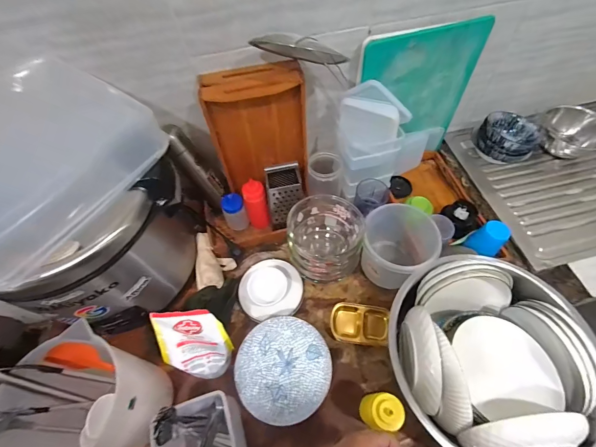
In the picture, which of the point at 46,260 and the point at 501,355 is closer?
the point at 46,260

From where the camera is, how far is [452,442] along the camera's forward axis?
0.563 m

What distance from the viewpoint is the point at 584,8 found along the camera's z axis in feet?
2.530

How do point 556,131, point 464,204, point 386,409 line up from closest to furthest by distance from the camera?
1. point 386,409
2. point 464,204
3. point 556,131

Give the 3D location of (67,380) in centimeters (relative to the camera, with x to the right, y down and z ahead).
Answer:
(-41.4, 28.0, 56.7)

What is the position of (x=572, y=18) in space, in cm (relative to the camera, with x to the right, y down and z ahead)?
(72.5, -54.4, 78.8)

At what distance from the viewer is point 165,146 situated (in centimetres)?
57.7

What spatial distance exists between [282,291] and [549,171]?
90.5 cm

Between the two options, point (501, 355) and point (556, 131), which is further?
point (556, 131)

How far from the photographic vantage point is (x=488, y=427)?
1.649 ft

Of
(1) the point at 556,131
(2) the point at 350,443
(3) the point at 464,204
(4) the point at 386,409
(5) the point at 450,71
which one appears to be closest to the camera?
(2) the point at 350,443

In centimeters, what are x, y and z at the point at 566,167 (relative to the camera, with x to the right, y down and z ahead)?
(81.7, -17.3, 93.4)

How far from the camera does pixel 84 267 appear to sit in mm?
525

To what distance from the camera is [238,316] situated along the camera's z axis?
31.51 inches

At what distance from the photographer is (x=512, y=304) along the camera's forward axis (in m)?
0.676

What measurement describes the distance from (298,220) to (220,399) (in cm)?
40.1

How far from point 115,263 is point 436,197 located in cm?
84.0

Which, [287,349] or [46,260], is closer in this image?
[46,260]

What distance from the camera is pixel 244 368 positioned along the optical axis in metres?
0.674

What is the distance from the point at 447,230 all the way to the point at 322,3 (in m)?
0.602

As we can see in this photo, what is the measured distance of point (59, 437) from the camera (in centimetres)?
51.1

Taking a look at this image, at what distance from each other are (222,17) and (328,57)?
0.226 metres

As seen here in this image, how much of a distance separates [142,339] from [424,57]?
90.3cm
